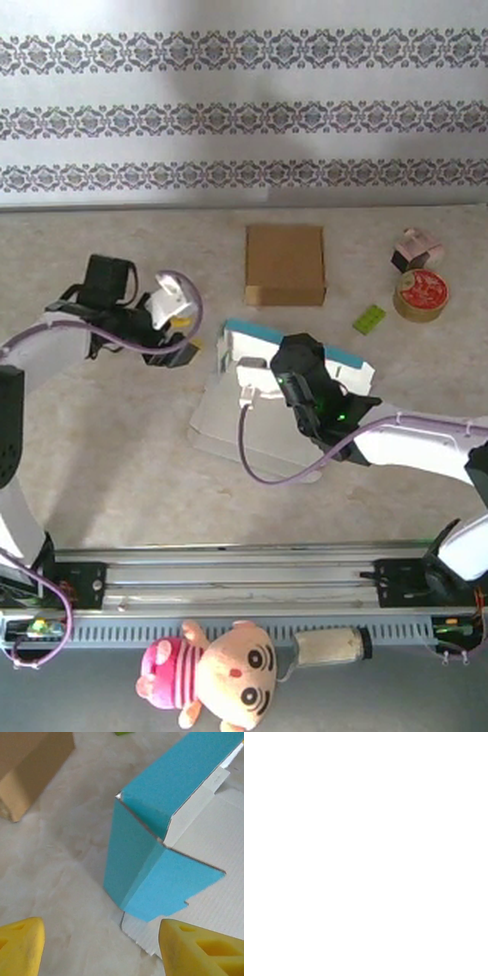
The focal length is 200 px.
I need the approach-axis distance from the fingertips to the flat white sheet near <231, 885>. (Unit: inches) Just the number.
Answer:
4.2
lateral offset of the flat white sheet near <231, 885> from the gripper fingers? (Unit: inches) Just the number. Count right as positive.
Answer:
5.4
